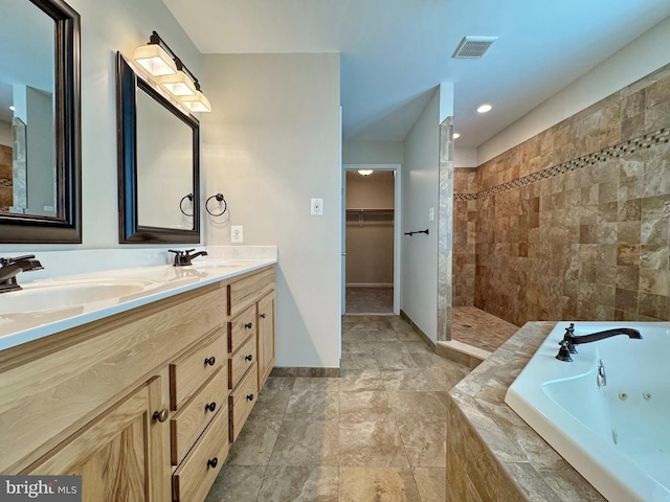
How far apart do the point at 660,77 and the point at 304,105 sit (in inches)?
87.0

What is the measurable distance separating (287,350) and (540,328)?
1.61 meters

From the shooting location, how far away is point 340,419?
1.45 metres

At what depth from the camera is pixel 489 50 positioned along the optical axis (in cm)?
180

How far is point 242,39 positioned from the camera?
1.71 metres

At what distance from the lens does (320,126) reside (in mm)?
1854

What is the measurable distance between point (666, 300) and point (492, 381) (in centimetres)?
158

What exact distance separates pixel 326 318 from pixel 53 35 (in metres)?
1.89

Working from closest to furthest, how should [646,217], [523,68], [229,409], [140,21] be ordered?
[229,409] < [140,21] < [646,217] < [523,68]

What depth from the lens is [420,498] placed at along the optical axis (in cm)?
102

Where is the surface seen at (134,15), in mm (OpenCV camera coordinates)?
(-1008, -1188, 1274)

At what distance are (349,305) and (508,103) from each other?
124 inches

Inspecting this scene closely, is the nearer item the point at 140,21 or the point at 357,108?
the point at 140,21

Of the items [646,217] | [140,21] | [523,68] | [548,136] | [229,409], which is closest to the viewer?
[229,409]

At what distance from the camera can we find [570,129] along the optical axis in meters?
2.17

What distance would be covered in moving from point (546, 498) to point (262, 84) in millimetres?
2375

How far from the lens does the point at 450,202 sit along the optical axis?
2.21 metres

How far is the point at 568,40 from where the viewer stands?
171 centimetres

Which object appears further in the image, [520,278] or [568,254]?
[520,278]

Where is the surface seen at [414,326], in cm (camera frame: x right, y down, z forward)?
(90, 86, 289)

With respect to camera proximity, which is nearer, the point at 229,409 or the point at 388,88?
the point at 229,409

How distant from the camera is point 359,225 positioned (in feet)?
18.9

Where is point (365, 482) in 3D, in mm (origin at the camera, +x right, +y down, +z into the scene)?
(132, 989, 1080)
